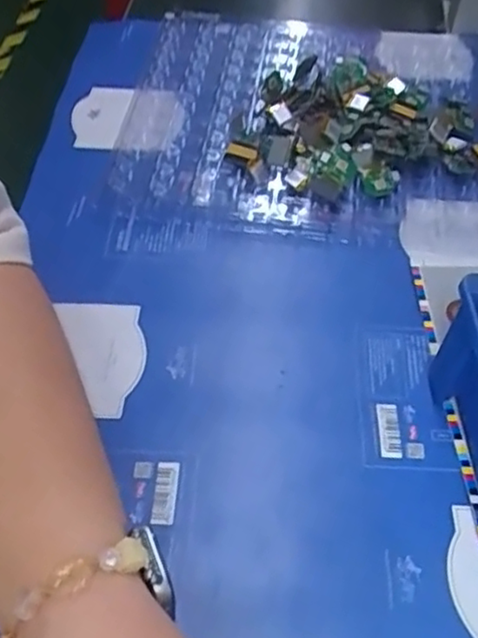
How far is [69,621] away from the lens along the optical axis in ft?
0.718

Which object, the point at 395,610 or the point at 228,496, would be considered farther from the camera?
the point at 228,496

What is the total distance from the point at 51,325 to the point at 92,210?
0.142 m

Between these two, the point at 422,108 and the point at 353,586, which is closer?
the point at 353,586

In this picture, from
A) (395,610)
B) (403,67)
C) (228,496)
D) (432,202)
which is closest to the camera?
(395,610)

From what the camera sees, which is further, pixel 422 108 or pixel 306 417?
pixel 422 108

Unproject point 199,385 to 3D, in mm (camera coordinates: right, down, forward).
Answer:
(-22, 36, 366)

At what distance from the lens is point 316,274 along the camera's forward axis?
42.0 cm

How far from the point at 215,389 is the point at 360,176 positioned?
7.48 inches

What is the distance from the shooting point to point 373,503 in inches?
12.77

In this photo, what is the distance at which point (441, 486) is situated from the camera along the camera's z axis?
32.9 cm

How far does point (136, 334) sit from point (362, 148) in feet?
0.692

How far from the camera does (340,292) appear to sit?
1.353ft

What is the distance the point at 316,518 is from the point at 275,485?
0.028 meters

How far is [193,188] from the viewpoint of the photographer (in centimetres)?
46.3

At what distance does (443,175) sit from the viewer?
18.34 inches

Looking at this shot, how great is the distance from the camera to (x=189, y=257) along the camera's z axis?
0.432 metres

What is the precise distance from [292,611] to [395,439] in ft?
0.338

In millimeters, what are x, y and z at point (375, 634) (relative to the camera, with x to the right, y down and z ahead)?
(60, 138, 284)

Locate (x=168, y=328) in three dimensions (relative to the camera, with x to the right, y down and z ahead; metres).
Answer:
(-0.041, 0.006, 0.393)

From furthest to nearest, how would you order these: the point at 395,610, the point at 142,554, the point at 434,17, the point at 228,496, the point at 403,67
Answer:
the point at 434,17 → the point at 403,67 → the point at 228,496 → the point at 395,610 → the point at 142,554

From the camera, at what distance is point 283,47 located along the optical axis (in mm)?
578
